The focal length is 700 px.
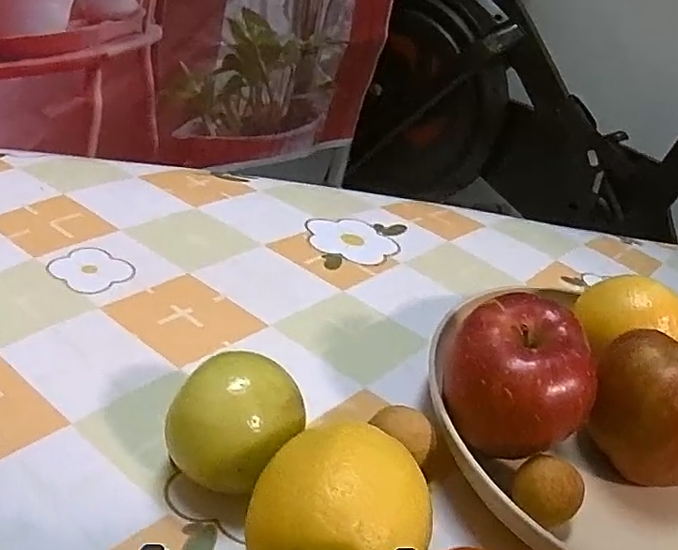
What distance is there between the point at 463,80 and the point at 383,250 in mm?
970

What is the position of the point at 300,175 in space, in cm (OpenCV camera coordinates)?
(-7.2, -19.0, 133.2)

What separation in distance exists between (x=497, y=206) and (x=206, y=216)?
1156mm

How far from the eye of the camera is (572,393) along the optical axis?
0.241 meters

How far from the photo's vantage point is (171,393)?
26.8 centimetres

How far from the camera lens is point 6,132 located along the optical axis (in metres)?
0.801

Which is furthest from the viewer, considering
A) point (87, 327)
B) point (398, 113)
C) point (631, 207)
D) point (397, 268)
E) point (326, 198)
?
point (398, 113)

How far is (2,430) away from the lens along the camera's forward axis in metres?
0.230

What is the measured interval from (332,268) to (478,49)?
3.242 feet

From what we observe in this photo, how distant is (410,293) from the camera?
37.5cm

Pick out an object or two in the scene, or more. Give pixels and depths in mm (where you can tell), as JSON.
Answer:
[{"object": "beige plate", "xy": [667, 542], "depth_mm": 252}, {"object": "large lemon", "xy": [336, 521], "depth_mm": 174}, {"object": "exercise bike", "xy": [570, 151]}, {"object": "green apple", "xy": [232, 417], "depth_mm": 211}]

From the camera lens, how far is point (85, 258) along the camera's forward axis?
337mm

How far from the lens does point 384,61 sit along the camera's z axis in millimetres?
1387

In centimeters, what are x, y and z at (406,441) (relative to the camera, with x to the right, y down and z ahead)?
(2.5, 5.9, 24.8)

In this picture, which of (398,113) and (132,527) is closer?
(132,527)

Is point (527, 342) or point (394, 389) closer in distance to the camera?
point (527, 342)

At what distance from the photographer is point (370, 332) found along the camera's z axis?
33.6 centimetres

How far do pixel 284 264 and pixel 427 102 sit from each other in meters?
1.053
